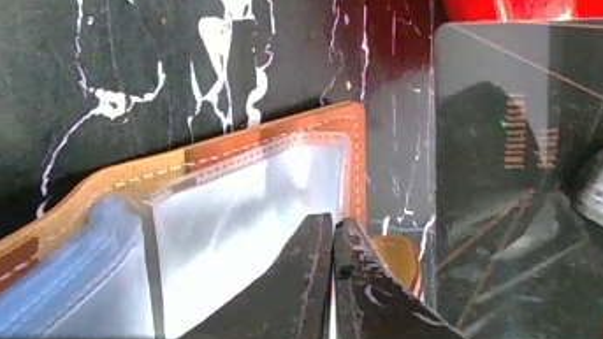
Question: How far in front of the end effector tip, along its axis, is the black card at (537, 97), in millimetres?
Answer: Roughly 5 millimetres

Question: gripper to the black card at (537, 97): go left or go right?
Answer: Right

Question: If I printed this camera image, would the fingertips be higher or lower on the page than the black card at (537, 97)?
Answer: Lower

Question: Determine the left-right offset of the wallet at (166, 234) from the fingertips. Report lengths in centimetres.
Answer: Left: 3.0 centimetres

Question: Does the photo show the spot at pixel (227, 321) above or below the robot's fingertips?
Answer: Below

